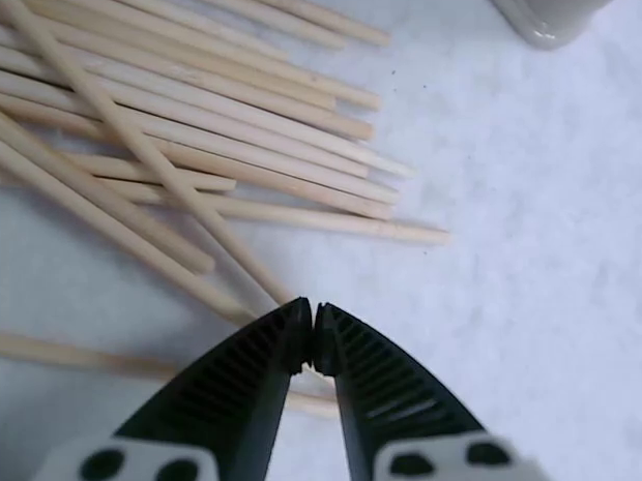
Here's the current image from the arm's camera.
what depth is the point at (428, 187) at
Give it in mm. Number only.
Answer: 162
Camera-to-point at (207, 324) range? Give it in mm. Number only.
Answer: 138
So how far away from us is the point at (237, 290) in this picture? Give it in mm. Number only.
Answer: 141
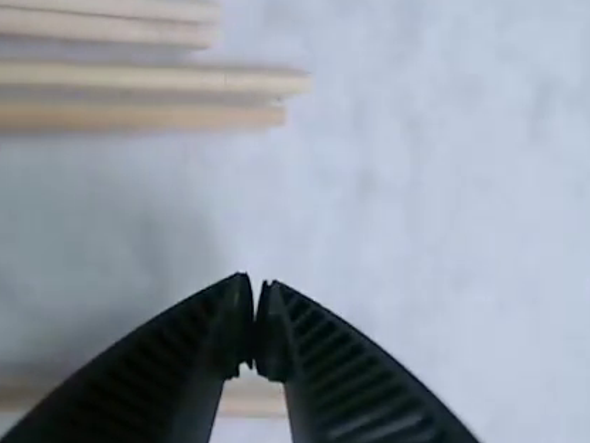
what depth is the point at (345, 24) at
Give it in mm. Number only.
Answer: 153
Camera-to-point at (291, 349) range? Give it in mm. Number only.
Answer: 109
So how far away from us is the point at (160, 48) in this picture? Give it in mm. Number only.
Answer: 138
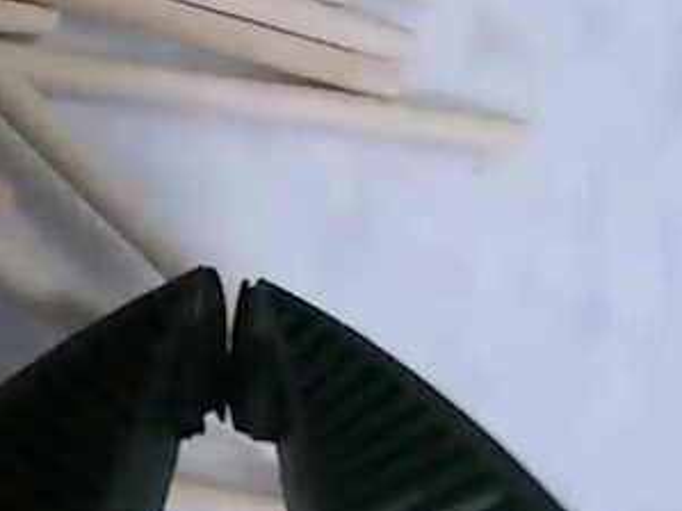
what depth is the point at (372, 242) at
Give it in mm. Number only.
Answer: 154
Camera-to-point at (366, 58) range? Give it in mm. Number only.
Answer: 150
So how far away from us is the point at (217, 468) in this picture? Give it in mm. Number only.
Answer: 146
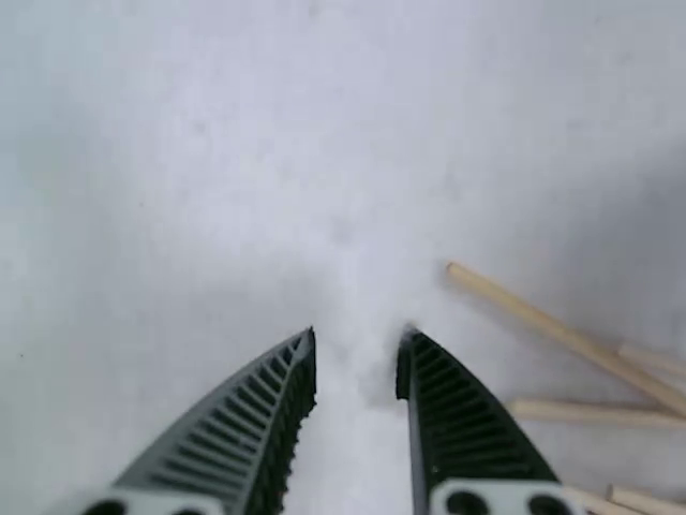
what depth is the point at (103, 477) at
Give it in mm. Number only.
Answer: 162
Camera-to-point at (193, 87) range? Give it in mm. Number only.
Answer: 187
So how far away from us is the point at (251, 481) in this picture? Give it in mm. Number only.
Answer: 79
